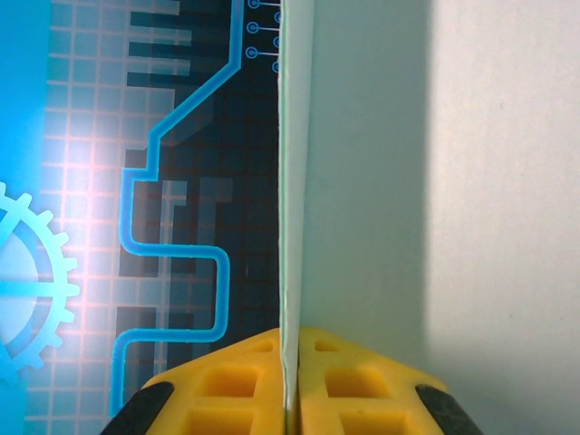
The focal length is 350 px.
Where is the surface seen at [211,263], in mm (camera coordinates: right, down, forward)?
(-109, 64, 490)

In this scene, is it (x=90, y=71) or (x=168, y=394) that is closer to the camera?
(x=168, y=394)

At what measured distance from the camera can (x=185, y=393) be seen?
0.204 ft

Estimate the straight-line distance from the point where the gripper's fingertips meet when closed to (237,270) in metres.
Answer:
0.407

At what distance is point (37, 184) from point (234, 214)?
0.885 ft

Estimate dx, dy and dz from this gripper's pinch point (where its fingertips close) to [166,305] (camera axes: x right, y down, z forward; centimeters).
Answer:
(-17.1, 8.8, 39.0)

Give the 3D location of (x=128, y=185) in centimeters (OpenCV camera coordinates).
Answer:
(-22.3, -4.4, 48.5)

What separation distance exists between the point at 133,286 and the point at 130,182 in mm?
143

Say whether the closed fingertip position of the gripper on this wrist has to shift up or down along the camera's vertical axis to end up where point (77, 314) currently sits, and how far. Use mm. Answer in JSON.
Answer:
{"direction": "down", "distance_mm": 99}

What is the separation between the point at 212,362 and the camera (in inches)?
2.83

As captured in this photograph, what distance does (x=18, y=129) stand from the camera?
0.475 metres

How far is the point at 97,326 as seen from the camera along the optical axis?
0.476 m

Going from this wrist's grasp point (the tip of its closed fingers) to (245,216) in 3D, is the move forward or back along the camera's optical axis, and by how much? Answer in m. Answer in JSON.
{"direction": "forward", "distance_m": 0.402}

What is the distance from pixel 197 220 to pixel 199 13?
0.296 metres

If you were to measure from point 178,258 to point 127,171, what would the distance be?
0.140 m

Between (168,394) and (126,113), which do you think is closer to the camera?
(168,394)

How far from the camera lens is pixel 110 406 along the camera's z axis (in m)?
0.473

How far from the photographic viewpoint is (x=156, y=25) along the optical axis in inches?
19.47

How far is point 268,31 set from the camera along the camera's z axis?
504mm

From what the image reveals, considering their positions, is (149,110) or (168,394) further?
(149,110)

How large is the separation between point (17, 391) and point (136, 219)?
0.899 feet

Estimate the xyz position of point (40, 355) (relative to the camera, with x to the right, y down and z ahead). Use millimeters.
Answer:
(-336, 186, 469)

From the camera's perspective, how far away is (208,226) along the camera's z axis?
0.491 meters

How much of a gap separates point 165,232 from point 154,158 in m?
0.104

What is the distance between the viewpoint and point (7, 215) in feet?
1.545
